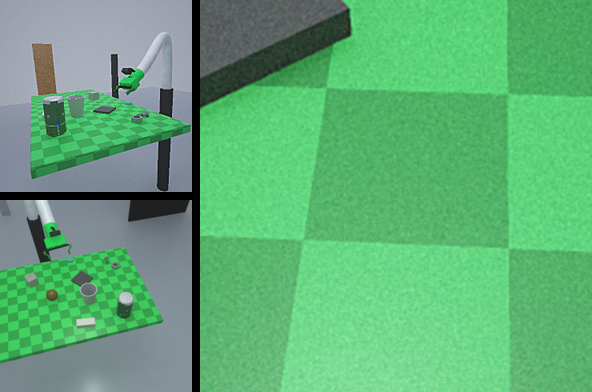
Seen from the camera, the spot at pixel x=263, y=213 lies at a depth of 7.8 in.
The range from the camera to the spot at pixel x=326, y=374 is 6.9 in.
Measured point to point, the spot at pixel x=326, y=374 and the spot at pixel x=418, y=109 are 2.9 in apart.
